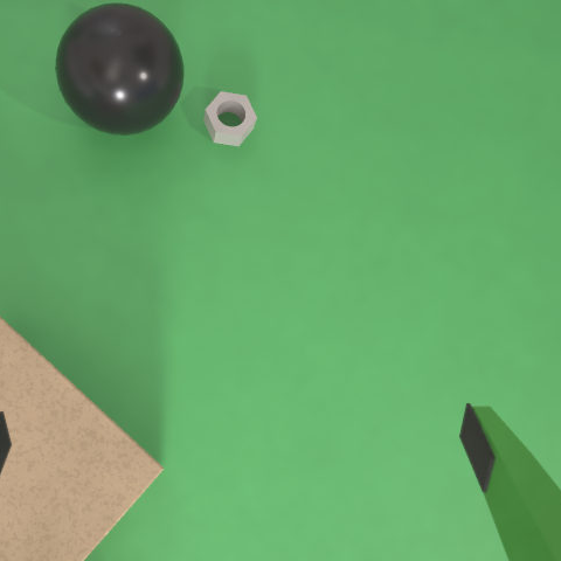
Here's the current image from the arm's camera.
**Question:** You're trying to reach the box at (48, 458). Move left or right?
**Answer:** left

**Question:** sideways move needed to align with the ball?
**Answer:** left by 5.3 centimeters

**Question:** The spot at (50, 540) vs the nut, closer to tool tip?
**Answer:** the spot at (50, 540)

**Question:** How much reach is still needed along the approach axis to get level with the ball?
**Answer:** ~22.9 centimeters

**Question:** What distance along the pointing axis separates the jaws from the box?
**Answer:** ~10.8 centimeters

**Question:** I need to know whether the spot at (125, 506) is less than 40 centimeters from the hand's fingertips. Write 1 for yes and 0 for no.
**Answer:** 1

